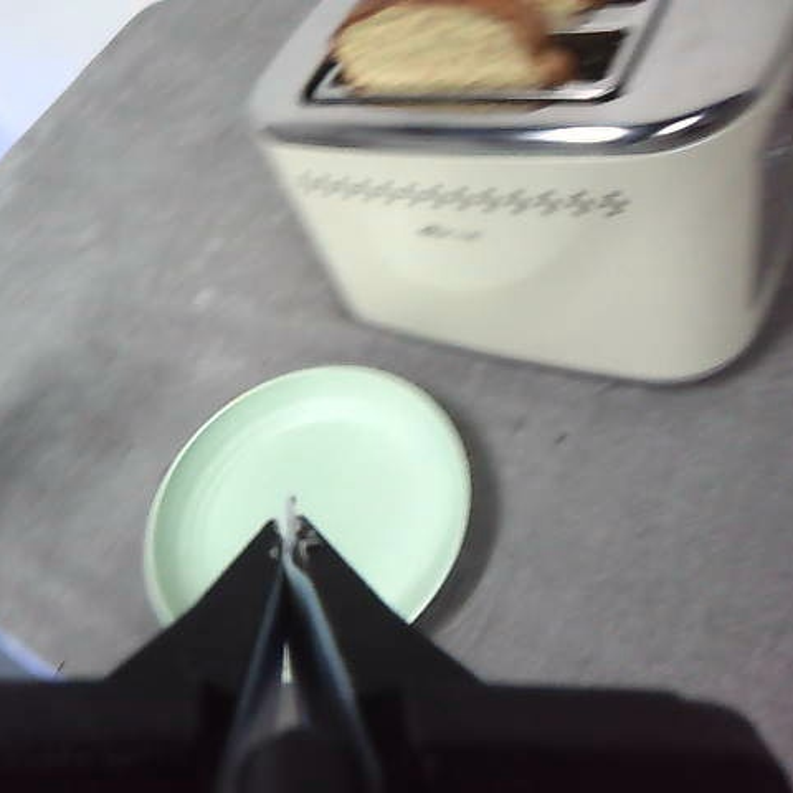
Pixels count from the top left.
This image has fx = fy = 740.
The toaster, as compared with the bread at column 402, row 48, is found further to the right in the image.
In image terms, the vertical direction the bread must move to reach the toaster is down.
